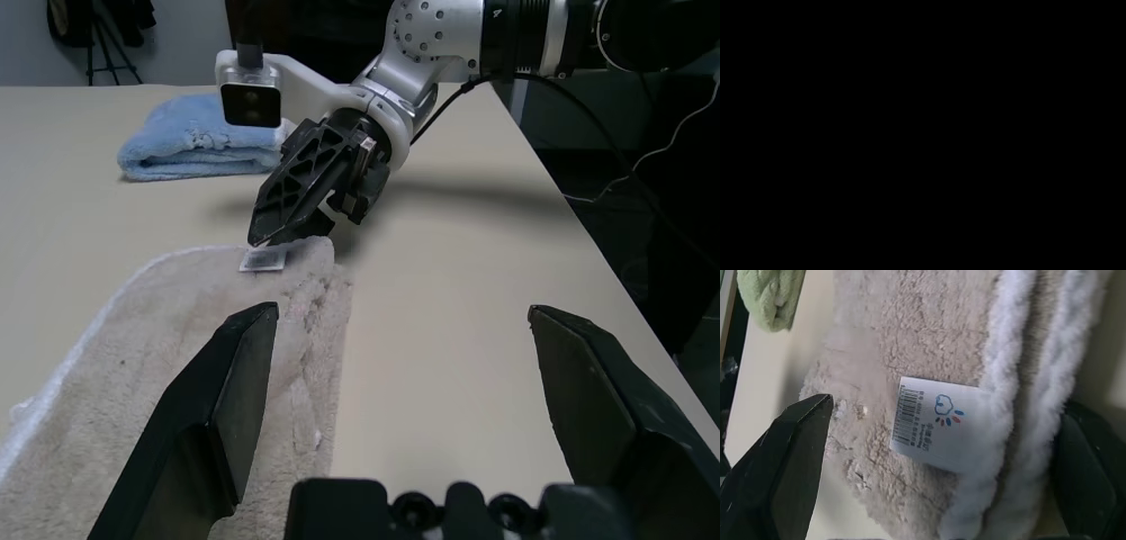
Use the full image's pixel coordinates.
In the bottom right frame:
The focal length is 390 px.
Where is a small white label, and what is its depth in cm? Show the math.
Location: (940, 426)
Edge pixels: (932, 465), (945, 383)
Apparent span = sqrt((945 - 932)^2 + (465 - 383)^2) = 83 px
Physical span ≈ 2.6 cm
Depth = focal length * physical span / apparent span = 390 * 2.6 / 83 = 12.2 cm
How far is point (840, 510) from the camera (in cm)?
24.3
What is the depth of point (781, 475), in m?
0.08
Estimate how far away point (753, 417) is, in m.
0.51
